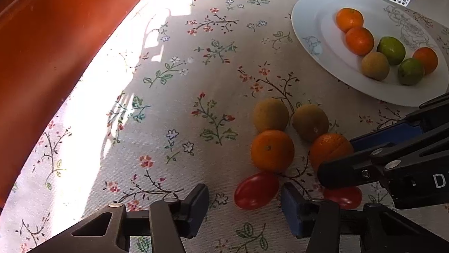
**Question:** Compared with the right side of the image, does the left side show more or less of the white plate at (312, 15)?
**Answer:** less

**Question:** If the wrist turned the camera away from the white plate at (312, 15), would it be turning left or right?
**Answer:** left

